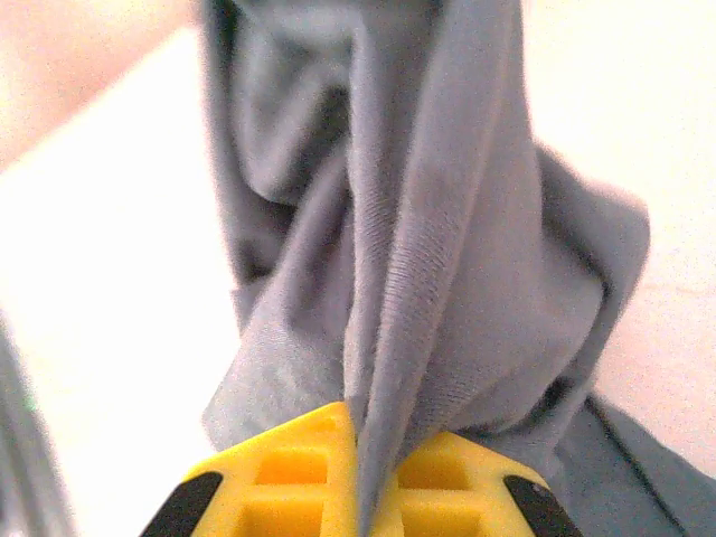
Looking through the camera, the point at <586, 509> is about 21.5 centimetres away.
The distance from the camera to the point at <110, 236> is 40.2 centimetres.
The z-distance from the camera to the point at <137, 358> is 33.5 centimetres.
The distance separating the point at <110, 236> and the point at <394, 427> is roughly 41.3 centimetres.
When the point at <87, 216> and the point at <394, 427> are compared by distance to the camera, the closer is the point at <394, 427>.
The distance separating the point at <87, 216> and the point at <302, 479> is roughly 44.0 centimetres.
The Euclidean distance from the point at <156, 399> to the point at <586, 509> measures 27.7 centimetres.
